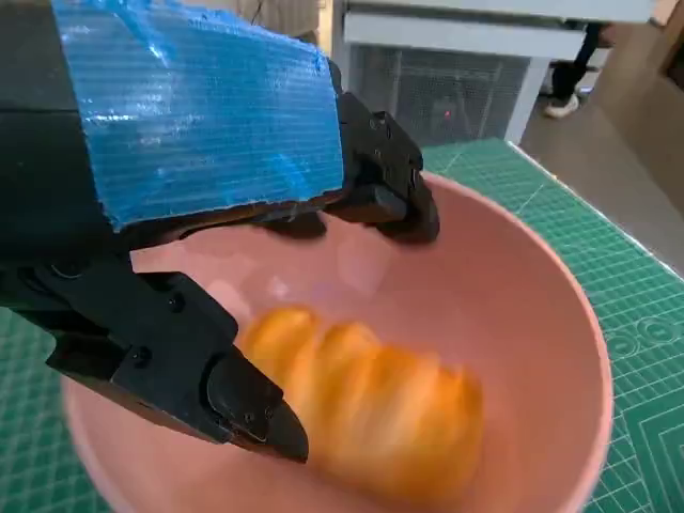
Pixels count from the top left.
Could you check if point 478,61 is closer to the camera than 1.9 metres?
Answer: Yes
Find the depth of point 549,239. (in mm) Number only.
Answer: 347
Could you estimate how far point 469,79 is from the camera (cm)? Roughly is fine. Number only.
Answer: 102
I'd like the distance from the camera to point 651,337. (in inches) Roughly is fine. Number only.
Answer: 11
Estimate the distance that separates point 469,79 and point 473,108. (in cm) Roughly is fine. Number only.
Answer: 8
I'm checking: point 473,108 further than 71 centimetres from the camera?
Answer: Yes
